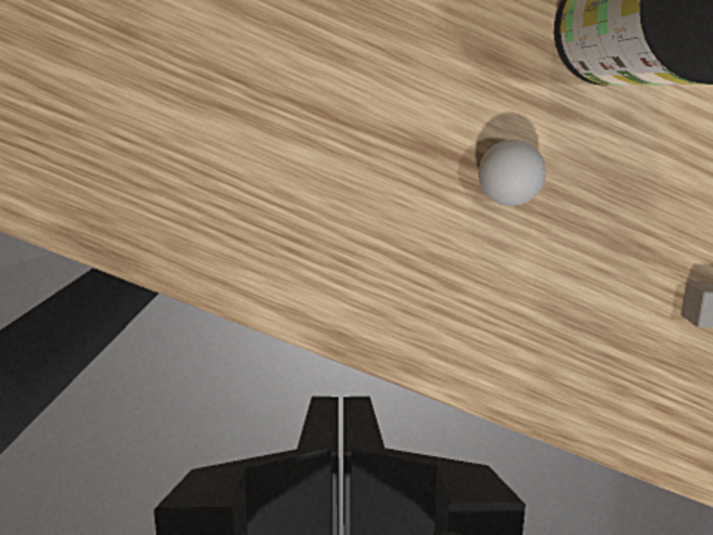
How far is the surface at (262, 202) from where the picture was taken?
Somewhere near 0.415 meters.

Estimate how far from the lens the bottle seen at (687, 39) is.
0.244 meters.

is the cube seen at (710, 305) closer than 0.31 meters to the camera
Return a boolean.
False

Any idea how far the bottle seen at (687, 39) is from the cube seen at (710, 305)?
Approximately 0.220 meters.

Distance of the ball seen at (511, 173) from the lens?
The camera is 0.369 meters from the ball seen at (511, 173).

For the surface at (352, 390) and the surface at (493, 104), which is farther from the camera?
The surface at (352, 390) is further.

